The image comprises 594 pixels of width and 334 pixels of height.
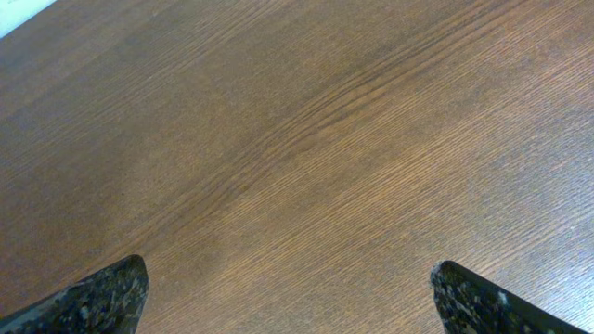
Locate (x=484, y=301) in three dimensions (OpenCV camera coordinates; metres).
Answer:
(0.046, 0.033, 0.074)

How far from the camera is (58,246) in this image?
32.0cm

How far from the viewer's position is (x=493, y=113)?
262 mm

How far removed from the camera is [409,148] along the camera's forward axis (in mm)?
269

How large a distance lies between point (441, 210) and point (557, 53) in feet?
0.581

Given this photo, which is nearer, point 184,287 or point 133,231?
point 184,287

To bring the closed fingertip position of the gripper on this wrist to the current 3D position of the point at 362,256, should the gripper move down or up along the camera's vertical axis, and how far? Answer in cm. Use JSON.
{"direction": "down", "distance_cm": 4.1}

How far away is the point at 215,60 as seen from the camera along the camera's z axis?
0.345 meters

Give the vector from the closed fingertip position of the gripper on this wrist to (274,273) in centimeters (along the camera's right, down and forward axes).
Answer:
(-2.0, 5.9, 16.9)

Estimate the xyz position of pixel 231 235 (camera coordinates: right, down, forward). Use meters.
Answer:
(-0.062, 0.063, 0.282)

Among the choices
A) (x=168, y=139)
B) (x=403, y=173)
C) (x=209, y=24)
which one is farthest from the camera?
(x=209, y=24)

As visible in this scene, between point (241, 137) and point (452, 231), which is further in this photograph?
point (241, 137)

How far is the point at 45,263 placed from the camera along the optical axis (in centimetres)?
31.7

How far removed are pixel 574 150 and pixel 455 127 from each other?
0.090 metres

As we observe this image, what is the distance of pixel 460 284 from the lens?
8.4cm

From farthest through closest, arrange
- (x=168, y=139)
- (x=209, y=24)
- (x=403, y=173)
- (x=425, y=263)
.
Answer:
(x=209, y=24), (x=168, y=139), (x=403, y=173), (x=425, y=263)

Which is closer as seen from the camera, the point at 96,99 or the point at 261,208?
the point at 261,208

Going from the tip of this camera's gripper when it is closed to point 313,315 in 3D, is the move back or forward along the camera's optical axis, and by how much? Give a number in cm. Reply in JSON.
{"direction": "forward", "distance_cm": 15.2}

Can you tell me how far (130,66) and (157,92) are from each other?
0.202 ft

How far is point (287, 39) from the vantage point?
33.2 centimetres

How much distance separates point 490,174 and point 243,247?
22.2cm

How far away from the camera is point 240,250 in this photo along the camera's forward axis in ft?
0.907

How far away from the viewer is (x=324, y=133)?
29.1 cm

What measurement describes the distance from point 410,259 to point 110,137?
0.343 m

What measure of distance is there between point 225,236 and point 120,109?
210 millimetres

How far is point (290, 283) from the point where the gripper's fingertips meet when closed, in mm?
176

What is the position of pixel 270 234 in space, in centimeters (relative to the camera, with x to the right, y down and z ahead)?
(-2.5, 6.1, 27.5)
